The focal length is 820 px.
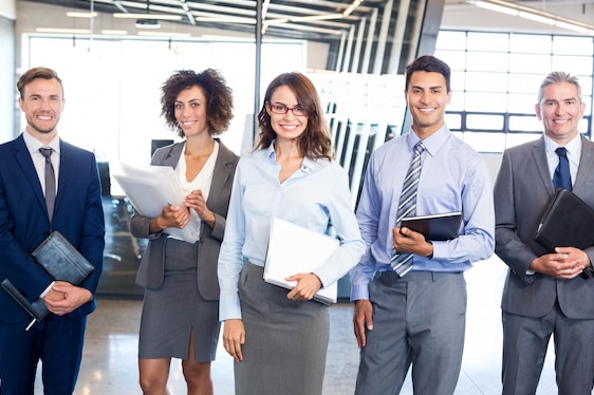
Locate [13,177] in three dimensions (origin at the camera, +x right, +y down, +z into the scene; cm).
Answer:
(-110, -8, 319)

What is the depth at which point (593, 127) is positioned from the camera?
17.9 m

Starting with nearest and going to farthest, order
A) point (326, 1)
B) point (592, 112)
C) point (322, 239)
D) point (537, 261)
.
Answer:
point (322, 239) → point (537, 261) → point (326, 1) → point (592, 112)

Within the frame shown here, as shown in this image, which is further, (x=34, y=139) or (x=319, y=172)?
(x=34, y=139)

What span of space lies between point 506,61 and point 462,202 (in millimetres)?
15774

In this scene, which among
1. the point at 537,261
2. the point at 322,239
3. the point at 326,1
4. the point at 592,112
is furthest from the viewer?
the point at 592,112

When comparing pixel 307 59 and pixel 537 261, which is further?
pixel 307 59

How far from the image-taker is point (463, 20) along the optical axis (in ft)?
57.1

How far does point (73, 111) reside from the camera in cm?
698

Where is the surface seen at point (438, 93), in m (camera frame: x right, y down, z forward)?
(0.50, -0.37, 2.92)

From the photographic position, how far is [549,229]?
3.09 meters

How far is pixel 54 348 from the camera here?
3294 millimetres

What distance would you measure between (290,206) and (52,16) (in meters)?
4.99

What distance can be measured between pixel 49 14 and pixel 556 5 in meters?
13.4

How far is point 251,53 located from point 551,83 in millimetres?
4091

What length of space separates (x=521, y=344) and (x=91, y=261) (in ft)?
5.81

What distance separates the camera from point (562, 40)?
17741mm

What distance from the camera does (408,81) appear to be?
2989mm

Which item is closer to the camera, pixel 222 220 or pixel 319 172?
pixel 319 172

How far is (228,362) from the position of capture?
18.1 feet

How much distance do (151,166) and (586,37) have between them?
1656 centimetres

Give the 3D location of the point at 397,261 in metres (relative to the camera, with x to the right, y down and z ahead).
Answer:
(0.36, 0.23, 2.90)

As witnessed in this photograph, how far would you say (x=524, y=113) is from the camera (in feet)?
59.6
